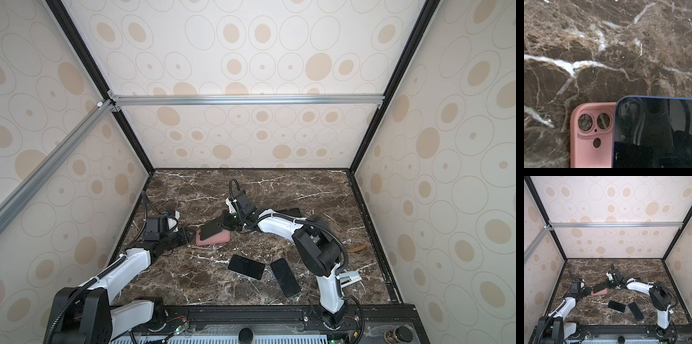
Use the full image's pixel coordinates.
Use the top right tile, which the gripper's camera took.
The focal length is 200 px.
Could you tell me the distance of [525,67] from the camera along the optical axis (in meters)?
0.149

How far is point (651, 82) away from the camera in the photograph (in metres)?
0.207

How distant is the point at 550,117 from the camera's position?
0.501ft

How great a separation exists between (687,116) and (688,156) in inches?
0.95

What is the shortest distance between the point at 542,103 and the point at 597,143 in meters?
0.057

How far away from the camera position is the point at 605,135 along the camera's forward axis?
0.566 feet

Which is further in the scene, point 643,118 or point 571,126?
point 571,126

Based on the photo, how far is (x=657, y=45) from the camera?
8.64 inches

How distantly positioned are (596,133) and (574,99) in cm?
3.3

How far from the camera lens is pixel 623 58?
19.4cm

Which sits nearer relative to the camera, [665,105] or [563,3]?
[665,105]

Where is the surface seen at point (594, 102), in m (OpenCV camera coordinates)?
(-0.012, 0.015, 0.173)

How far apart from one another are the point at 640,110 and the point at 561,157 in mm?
71

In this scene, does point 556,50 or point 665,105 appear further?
point 556,50

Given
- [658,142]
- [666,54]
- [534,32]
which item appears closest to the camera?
[658,142]

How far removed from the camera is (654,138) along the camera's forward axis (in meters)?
0.133

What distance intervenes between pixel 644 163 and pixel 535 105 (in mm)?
89

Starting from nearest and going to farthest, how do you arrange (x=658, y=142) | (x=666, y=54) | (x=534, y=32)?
(x=658, y=142), (x=534, y=32), (x=666, y=54)

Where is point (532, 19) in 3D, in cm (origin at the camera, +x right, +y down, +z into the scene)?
(-6.1, -4.8, 15.7)

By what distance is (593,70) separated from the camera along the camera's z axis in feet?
0.579

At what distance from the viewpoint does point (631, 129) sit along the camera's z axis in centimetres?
13.8

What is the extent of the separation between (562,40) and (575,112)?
58 millimetres

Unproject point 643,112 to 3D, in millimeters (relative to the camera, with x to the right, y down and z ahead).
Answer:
(25, 19, 137)
